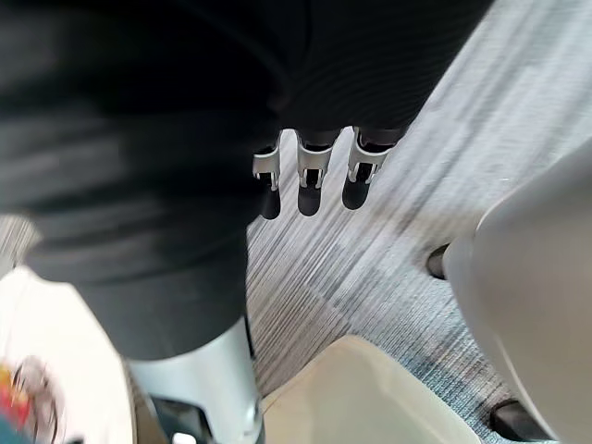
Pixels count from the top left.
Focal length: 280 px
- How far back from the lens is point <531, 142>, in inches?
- 18.9 in
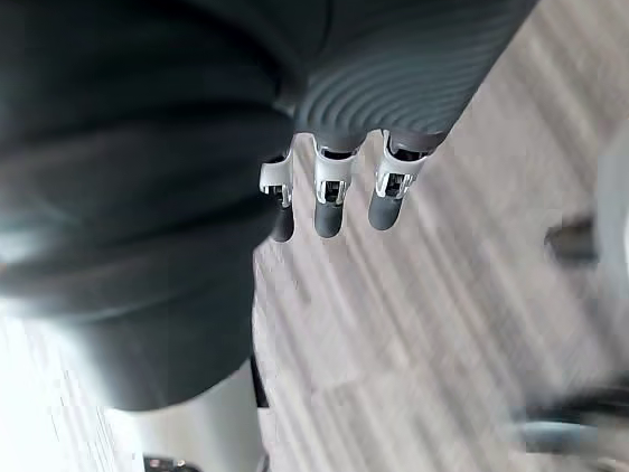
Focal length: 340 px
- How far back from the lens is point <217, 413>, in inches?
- 2.6 in
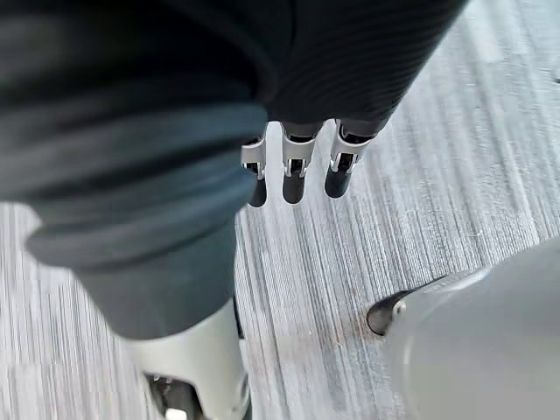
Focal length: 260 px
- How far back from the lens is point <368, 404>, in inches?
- 20.9 in
